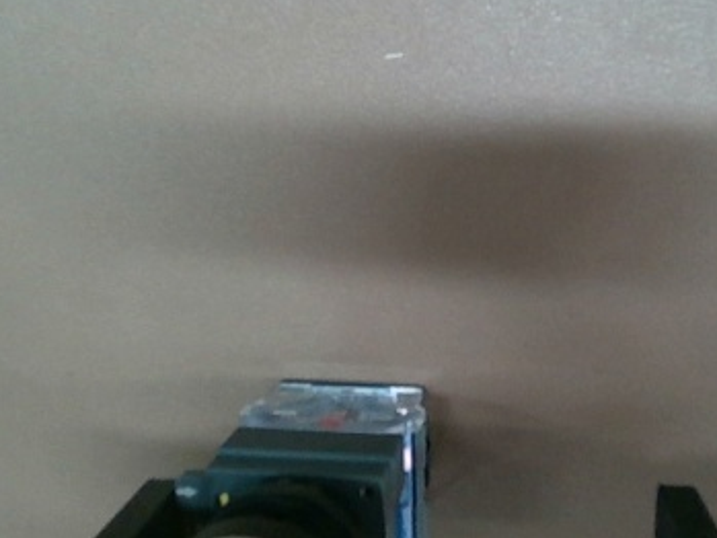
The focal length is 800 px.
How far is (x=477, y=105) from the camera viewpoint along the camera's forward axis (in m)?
0.155

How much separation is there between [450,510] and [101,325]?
0.087 metres

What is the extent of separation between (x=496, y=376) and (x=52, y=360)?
100 millimetres

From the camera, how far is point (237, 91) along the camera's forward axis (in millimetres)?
167

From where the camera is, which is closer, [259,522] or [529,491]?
[259,522]

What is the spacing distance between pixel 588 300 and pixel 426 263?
0.111ft

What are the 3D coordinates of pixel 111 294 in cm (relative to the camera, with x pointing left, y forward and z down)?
(5.3, 18.4, 0.5)

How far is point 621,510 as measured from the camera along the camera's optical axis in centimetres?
16.4

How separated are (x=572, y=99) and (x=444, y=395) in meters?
0.067

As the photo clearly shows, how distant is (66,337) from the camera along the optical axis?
189 mm

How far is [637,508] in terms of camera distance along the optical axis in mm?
163

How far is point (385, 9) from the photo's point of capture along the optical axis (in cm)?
15.5

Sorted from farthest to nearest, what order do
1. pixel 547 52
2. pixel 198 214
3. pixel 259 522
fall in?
1. pixel 198 214
2. pixel 547 52
3. pixel 259 522

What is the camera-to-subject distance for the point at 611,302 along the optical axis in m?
0.156

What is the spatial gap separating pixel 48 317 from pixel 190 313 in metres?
0.033

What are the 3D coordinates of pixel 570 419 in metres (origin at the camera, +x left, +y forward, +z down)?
(-0.044, 0.163, 0.031)

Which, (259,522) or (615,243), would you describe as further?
(615,243)

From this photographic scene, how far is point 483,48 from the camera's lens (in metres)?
0.152

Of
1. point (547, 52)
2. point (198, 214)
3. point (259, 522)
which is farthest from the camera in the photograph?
point (198, 214)

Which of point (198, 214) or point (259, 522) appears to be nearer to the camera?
point (259, 522)

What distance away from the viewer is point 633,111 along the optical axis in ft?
0.482

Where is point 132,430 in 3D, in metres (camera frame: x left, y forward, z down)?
(0.050, 0.190, 0.036)

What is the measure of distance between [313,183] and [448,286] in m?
0.035
